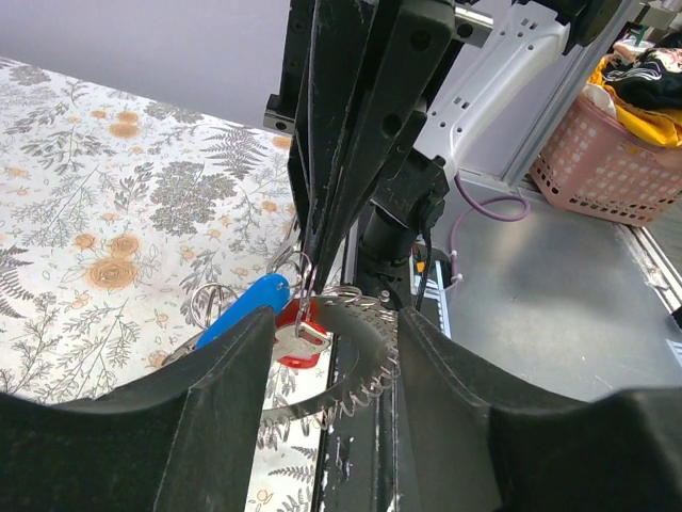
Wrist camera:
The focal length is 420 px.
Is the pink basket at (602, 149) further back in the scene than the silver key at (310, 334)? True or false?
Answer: True.
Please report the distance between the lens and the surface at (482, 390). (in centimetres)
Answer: 8
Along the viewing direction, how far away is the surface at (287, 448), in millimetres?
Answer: 342
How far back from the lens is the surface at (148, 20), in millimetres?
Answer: 657
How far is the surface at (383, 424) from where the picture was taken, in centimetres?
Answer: 38
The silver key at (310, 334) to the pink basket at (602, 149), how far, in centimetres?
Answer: 69
